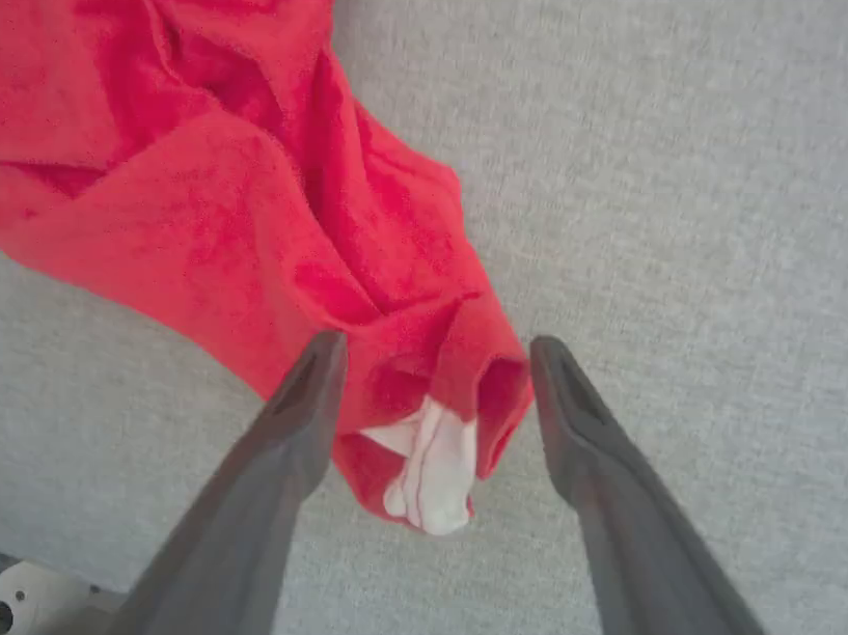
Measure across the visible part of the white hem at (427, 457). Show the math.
Real size ≈ 3.6 cm
Opposite edges: (415, 412), (449, 533)
Size in pixels = √((449 - 415)² + (533 - 412)²) = 126 px
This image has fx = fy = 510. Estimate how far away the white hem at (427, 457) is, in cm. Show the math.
Distance = focal length · real size / size in pixels = 510 · 3.6 / 126 = 14.6 cm
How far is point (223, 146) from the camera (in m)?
0.132
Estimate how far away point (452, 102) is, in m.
0.157
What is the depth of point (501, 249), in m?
0.156
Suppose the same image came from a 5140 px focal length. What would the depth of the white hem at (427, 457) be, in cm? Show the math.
Distance = focal length · real size / size in pixels = 5140 · 3.6 / 126 = 146.9 cm
